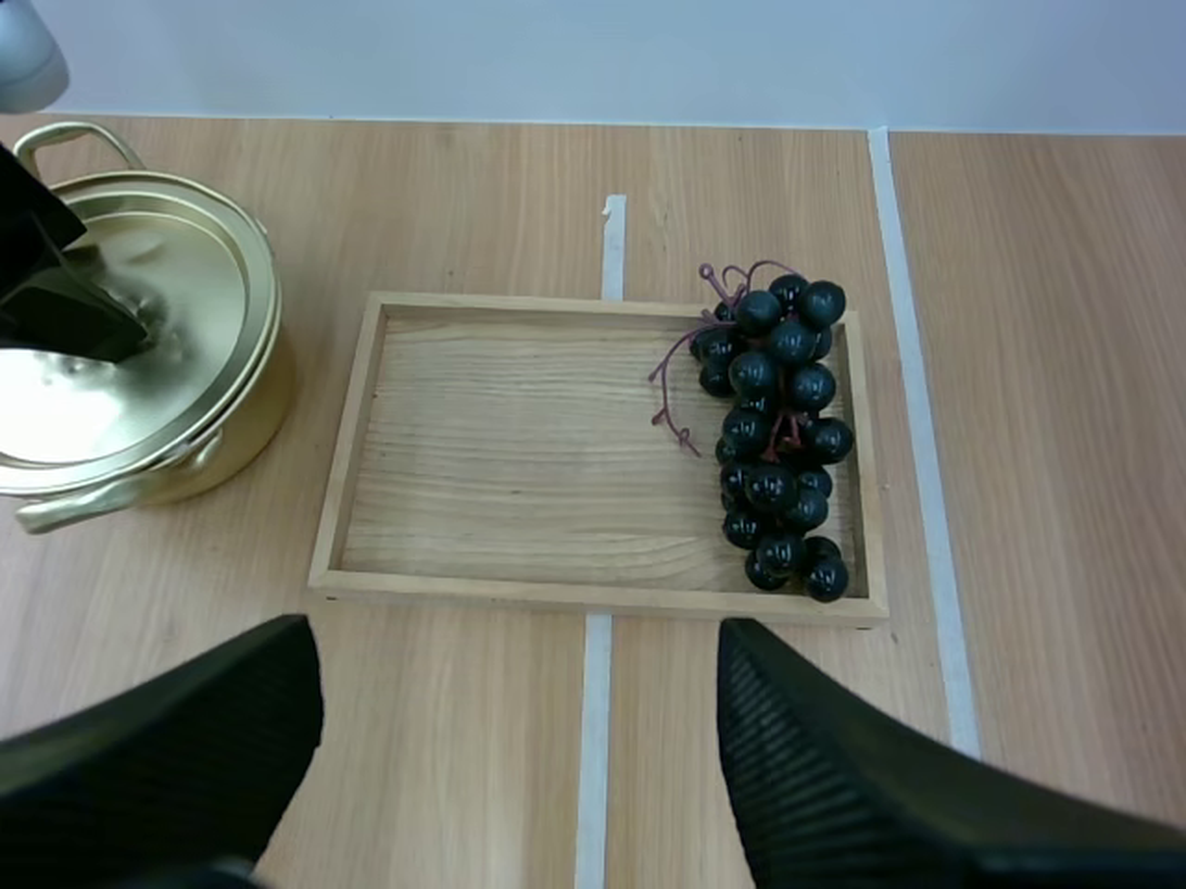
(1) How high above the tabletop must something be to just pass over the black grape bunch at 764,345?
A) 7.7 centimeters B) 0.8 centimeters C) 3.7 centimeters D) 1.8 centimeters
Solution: A
